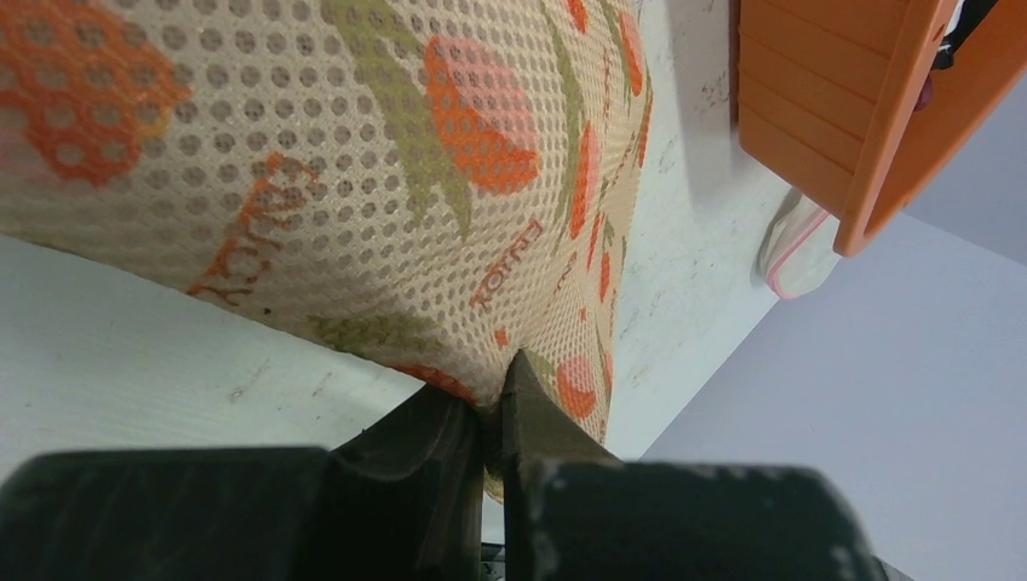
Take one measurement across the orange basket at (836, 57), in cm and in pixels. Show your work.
Physical size ≈ 16.0 cm
Opposite edges: (739, 127), (976, 127)
Apparent size = 976 − 739 = 237 px
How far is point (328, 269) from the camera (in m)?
0.074
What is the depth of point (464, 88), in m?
0.082
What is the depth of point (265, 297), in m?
0.073
